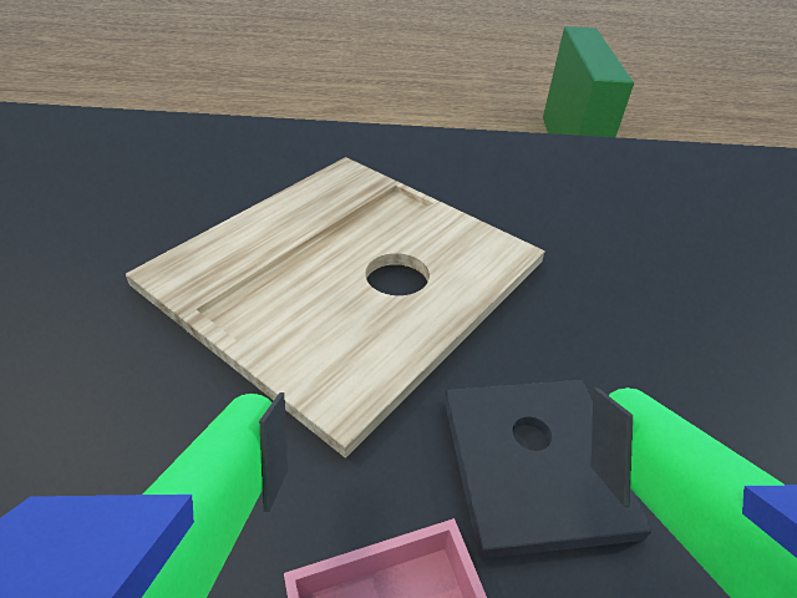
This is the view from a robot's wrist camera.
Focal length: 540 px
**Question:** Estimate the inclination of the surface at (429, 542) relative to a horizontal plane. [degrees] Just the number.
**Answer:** 89

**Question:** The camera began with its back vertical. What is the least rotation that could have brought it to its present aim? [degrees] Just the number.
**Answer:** 44

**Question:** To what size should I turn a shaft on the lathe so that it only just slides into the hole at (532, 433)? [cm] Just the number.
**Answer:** 2

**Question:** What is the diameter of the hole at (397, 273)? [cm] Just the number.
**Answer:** 4

